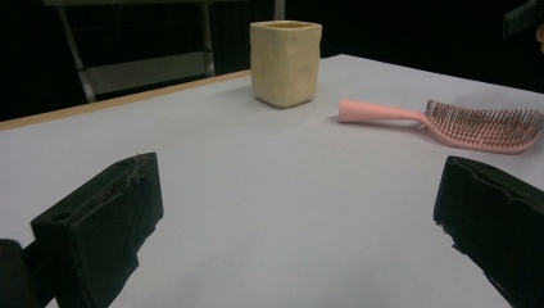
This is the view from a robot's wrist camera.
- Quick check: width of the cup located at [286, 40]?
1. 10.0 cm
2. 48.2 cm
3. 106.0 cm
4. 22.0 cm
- 1
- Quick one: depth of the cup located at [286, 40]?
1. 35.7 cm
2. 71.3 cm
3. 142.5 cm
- 1
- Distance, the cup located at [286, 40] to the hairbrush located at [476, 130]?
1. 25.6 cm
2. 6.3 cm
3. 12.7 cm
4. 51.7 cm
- 1
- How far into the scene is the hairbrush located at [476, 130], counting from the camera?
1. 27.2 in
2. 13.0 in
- 2
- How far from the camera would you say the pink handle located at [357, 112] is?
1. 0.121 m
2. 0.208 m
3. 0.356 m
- 3
